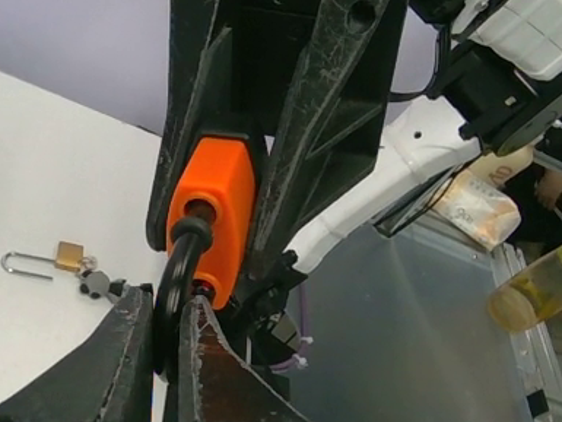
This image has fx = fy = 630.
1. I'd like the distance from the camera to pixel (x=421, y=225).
1024 mm.
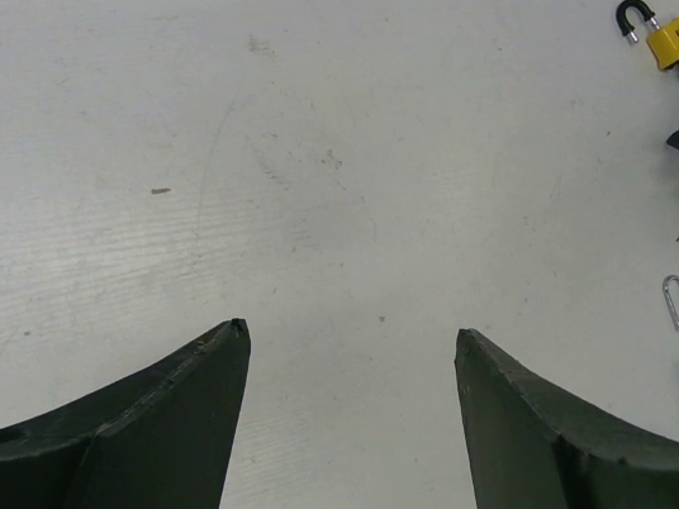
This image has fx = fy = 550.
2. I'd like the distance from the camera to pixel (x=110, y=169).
380 mm.
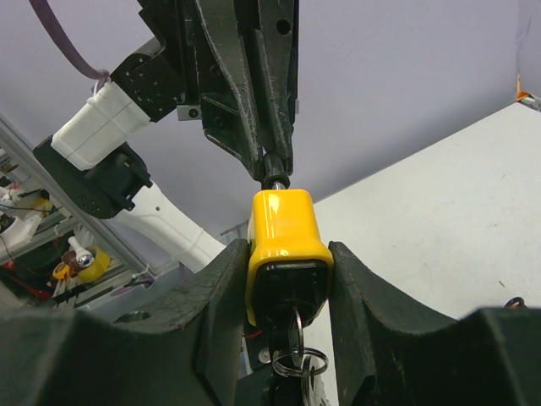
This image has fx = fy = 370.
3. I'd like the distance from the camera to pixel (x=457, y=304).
559 mm.
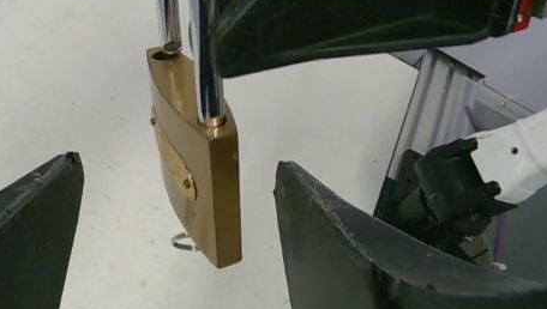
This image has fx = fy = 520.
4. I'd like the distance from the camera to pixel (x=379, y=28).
146 mm.
